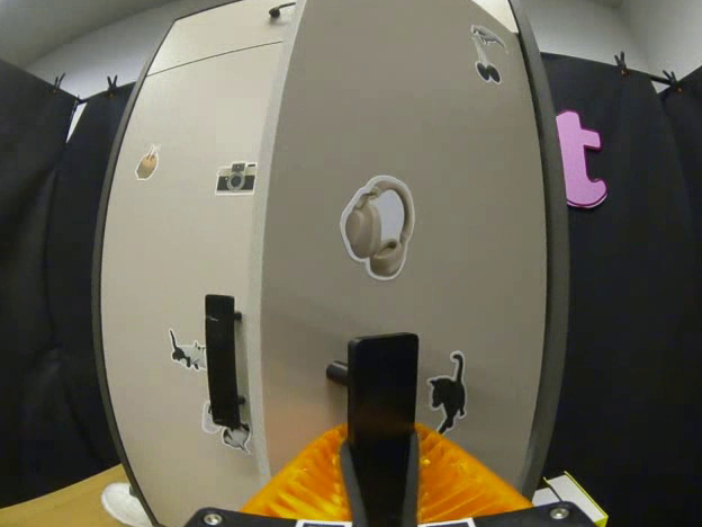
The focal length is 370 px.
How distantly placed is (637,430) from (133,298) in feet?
3.908

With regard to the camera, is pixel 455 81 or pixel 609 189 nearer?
pixel 455 81

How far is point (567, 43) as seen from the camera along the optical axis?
1295 millimetres

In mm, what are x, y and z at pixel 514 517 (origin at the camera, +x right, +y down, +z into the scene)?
(39, 73, 62)

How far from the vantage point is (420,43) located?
0.731ft

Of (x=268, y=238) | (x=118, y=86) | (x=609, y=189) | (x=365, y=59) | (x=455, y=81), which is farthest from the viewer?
(x=118, y=86)

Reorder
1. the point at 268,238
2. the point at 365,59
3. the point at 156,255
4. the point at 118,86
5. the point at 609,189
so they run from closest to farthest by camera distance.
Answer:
the point at 268,238 → the point at 365,59 → the point at 156,255 → the point at 609,189 → the point at 118,86

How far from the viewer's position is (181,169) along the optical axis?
373mm

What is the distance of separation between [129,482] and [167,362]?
0.922 feet

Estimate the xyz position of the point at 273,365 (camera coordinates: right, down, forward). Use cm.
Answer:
(-3.5, 5.2, 15.5)

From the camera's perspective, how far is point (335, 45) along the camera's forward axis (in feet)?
0.615

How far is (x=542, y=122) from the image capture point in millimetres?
281

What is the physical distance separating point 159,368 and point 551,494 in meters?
0.593

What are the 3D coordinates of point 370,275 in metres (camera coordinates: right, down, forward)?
(0.010, 0.007, 0.191)

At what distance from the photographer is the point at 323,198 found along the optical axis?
0.179 m

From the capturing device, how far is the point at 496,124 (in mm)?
255

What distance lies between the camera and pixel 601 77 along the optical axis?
872 millimetres

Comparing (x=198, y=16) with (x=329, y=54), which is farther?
(x=198, y=16)

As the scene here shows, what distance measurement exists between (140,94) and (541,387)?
2.074ft

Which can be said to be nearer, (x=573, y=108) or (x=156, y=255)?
(x=156, y=255)

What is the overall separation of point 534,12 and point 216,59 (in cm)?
206.6

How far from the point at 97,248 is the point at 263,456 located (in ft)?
1.270

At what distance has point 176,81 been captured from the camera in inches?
15.48
